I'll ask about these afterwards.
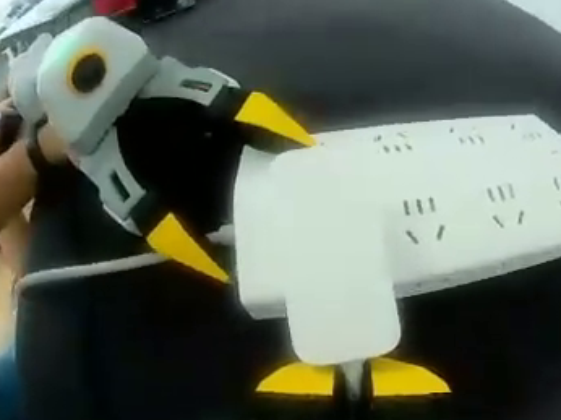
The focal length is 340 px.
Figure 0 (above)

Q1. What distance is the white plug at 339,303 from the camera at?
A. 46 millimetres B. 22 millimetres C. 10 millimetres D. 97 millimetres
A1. D

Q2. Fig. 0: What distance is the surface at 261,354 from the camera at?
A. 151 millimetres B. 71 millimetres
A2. A

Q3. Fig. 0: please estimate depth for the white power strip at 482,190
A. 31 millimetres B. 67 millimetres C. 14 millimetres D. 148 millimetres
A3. D

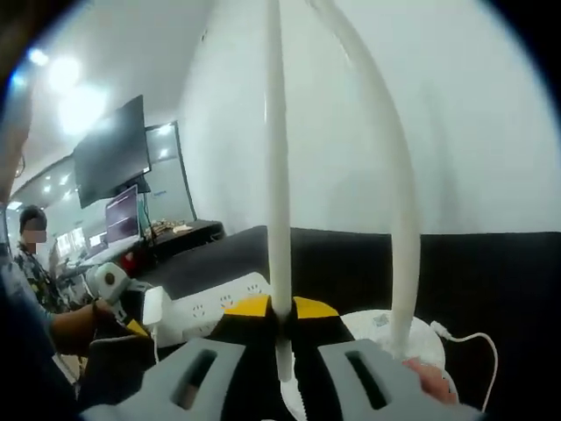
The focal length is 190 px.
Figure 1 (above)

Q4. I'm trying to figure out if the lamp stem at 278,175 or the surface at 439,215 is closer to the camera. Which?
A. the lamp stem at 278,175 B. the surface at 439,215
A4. A

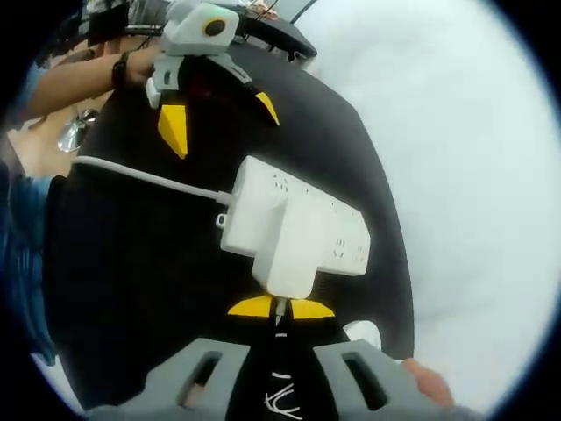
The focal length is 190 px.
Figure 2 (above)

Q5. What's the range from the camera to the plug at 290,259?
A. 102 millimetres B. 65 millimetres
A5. A

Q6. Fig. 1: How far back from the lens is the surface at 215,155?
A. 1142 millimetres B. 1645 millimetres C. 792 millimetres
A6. A

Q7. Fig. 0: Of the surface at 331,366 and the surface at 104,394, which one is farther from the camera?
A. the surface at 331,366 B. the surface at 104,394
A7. B

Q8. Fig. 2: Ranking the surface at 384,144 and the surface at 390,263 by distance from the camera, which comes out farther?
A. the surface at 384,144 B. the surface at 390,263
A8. A

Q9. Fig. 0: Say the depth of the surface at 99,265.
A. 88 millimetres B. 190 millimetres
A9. B

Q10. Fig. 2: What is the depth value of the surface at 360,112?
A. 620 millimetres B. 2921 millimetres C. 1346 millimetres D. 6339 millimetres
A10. A

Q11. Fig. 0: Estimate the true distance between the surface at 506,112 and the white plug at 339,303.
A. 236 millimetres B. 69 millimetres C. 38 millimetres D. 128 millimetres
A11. A

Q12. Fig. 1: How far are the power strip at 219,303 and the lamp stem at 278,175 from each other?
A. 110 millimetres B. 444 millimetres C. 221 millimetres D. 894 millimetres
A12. C

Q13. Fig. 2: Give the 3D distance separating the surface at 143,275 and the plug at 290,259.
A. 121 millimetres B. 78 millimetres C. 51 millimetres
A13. A

